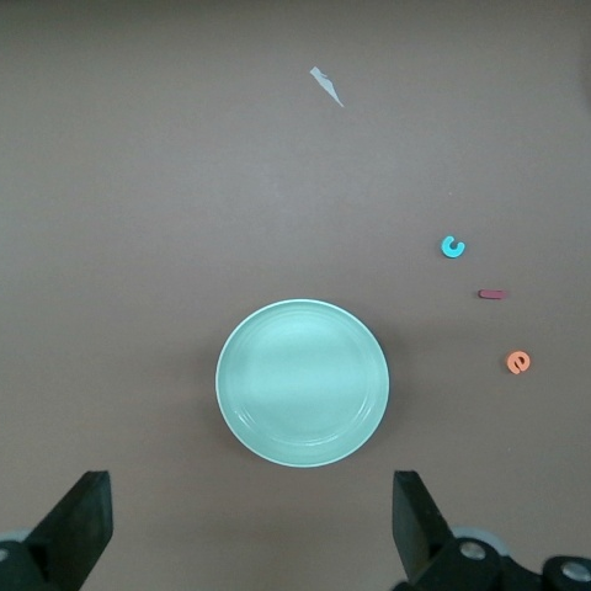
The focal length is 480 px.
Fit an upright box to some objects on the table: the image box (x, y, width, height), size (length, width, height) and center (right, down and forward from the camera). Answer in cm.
- mint green plate: [215, 299, 174, 168]; [19.1, 19.1, 2.0]; [0.8, 10.3, 55.6] cm

